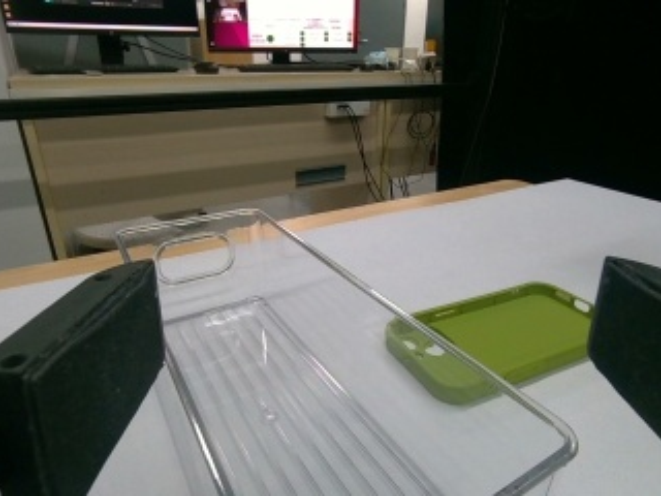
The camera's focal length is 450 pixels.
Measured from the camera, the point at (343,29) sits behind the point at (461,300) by 145.1 centimeters.
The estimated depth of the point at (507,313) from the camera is 33.7 centimeters.
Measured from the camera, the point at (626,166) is 114.0 centimeters away.
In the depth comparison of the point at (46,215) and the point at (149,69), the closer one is the point at (46,215).
